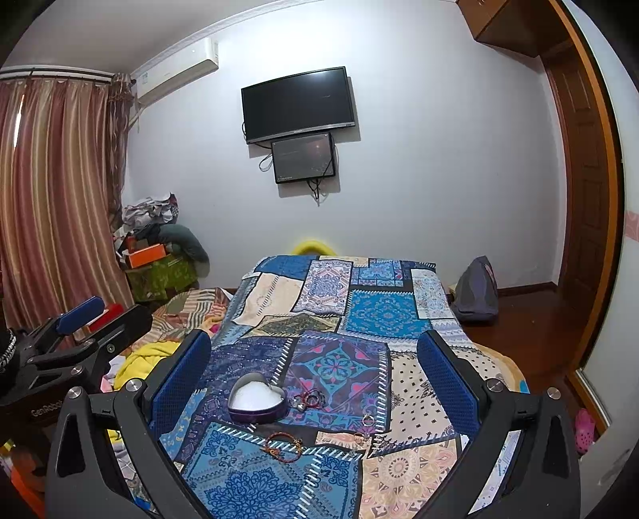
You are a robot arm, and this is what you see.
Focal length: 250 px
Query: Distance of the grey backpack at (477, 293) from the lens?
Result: Measured from the camera, the grey backpack at (477, 293) is 1.31 m away.
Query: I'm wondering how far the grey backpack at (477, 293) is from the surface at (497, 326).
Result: The surface at (497, 326) and the grey backpack at (477, 293) sit about 0.28 m from each other.
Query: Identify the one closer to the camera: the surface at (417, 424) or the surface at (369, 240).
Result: When the surface at (417, 424) and the surface at (369, 240) are compared by distance to the camera, the closer is the surface at (417, 424).
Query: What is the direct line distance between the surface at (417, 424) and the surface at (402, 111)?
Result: The segment joining the surface at (417, 424) and the surface at (402, 111) has a length of 1.64 m.
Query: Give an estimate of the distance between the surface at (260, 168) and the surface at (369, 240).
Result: A string stretched from the surface at (260, 168) to the surface at (369, 240) would measure 0.90 m.
